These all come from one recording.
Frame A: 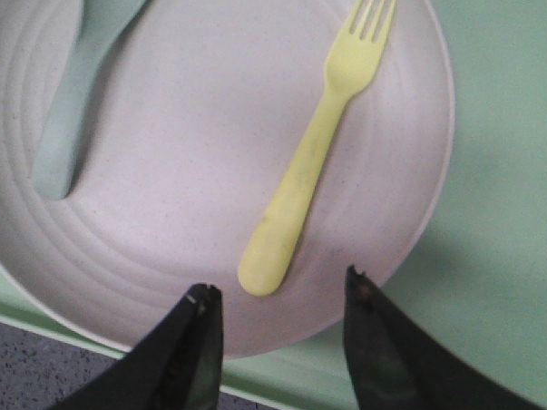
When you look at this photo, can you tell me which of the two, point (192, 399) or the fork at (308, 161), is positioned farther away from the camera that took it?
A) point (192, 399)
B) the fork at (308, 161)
B) the fork at (308, 161)
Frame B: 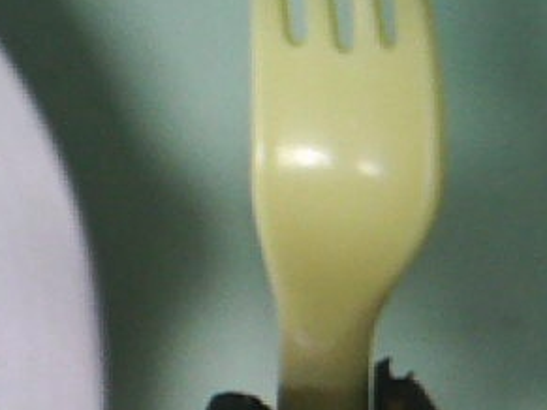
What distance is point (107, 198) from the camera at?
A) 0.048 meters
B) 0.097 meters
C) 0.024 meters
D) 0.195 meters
D) 0.195 meters
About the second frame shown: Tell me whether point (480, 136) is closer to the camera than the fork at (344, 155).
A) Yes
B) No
B) No
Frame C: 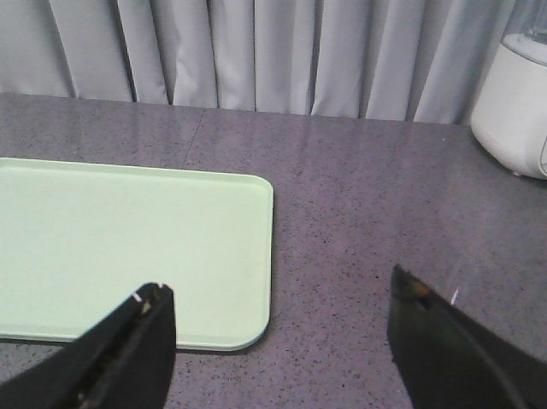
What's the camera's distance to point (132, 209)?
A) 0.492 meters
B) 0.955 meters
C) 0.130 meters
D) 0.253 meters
A) 0.492 meters
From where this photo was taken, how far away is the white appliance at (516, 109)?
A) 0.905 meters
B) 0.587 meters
B) 0.587 meters
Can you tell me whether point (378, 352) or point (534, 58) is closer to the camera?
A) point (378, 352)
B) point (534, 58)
A) point (378, 352)
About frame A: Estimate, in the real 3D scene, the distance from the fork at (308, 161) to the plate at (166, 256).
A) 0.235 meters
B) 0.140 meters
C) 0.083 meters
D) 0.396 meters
C) 0.083 meters
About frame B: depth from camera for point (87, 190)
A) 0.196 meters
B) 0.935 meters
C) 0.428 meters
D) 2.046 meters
A) 0.196 meters
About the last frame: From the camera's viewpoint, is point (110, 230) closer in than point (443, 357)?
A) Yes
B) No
B) No
